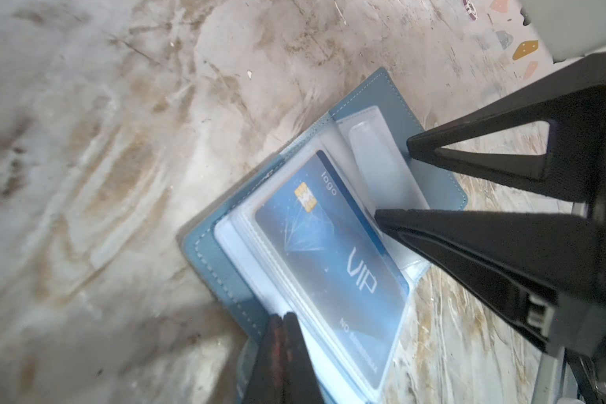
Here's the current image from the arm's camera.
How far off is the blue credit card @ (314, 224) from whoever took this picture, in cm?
11.0 cm

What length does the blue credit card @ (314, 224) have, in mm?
83 mm

